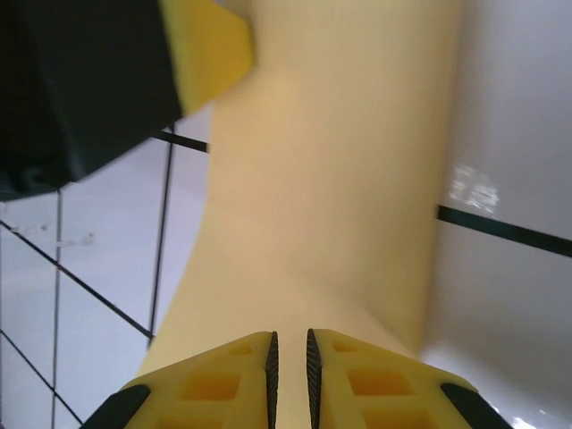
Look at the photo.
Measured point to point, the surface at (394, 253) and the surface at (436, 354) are 31 mm apart.
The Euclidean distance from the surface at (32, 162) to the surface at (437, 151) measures 109 mm.
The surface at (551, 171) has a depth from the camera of 81 mm.
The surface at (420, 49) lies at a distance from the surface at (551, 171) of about 45 mm.
